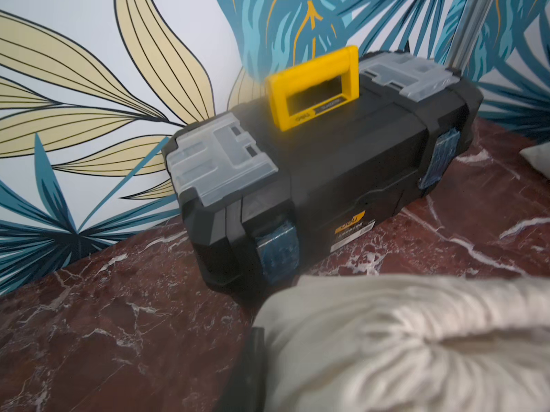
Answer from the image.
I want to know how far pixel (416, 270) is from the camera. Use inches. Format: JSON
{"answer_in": 13.4}

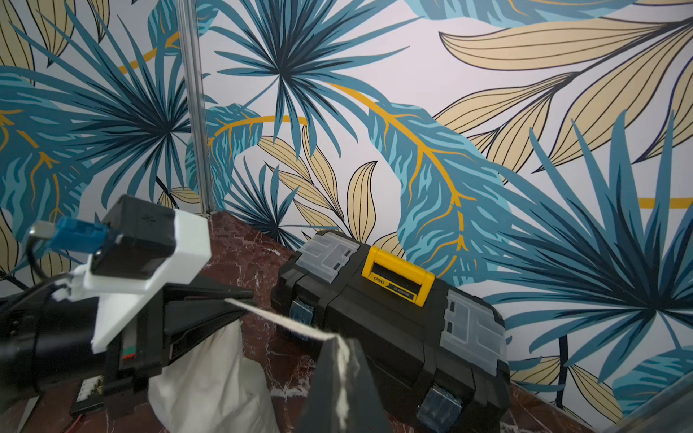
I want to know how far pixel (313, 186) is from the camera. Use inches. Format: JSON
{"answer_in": 25.7}

